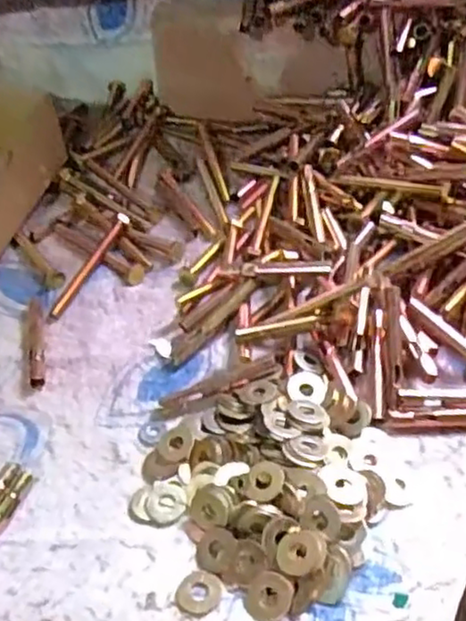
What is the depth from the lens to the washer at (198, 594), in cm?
37.5
